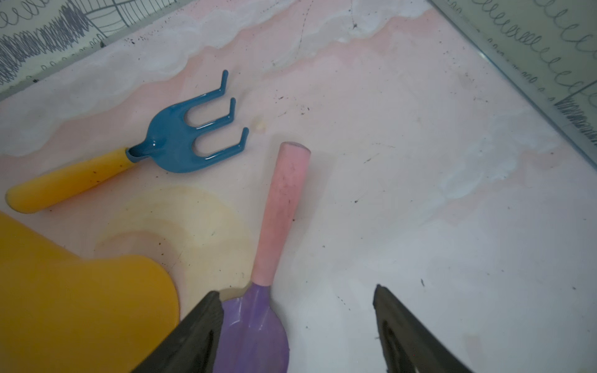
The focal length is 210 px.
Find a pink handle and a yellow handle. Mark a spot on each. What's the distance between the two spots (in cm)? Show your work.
Pink handle: pixel (283, 199), depth ≈ 15.5 cm
Yellow handle: pixel (75, 179), depth ≈ 18.3 cm
Gap in the image plane ≈ 18.5 cm
Depth gap = 18.3 − 15.5 = 2.8 cm
Total distance = √(gap in the image plane² + depth gap²) = √(18.5² + 2.8²) = 18.7 cm
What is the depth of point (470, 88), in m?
0.195
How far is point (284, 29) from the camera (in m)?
0.230
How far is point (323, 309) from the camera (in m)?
0.159
